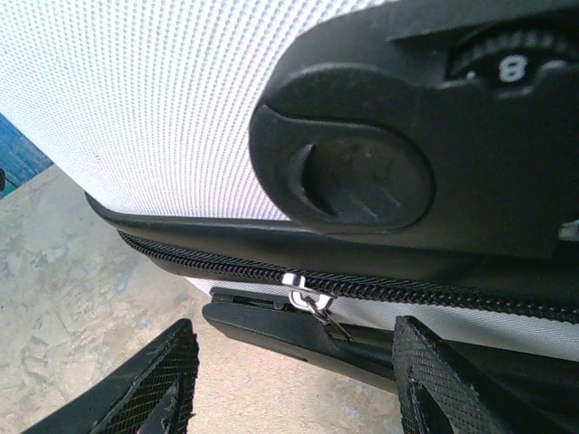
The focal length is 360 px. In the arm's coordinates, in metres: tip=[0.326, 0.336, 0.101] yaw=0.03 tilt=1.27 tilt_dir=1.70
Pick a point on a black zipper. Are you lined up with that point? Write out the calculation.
Black zipper: at (336, 285)
Where the gripper would land if lowered vertically: (362, 425)
Offset right in the image ≈ 0.013 m, ignoring height (the point only appears left of the landing spot because of the viewpoint)
Offset up in the image ≈ 0.010 m
Image right, in the arm's axes = (cos(yaw), sin(yaw)) = (cos(0.03), sin(0.03)) = (1.000, 0.030)
Image up, in the arm's axes = (-sin(yaw), cos(yaw)) = (-0.030, 1.000)
Move = offset right × image right + offset up × image up = 0.013 × (1.000, 0.030) + 0.010 × (-0.030, 1.000) = (0.013, 0.010) m
New position = tip + move = (0.326, 0.336) + (0.013, 0.010) = (0.339, 0.346) m
Length of the move = √(0.013² + 0.010²) = 0.016 m
Lined up (within 0.02 m)? 0.016 < 0.02, so yes
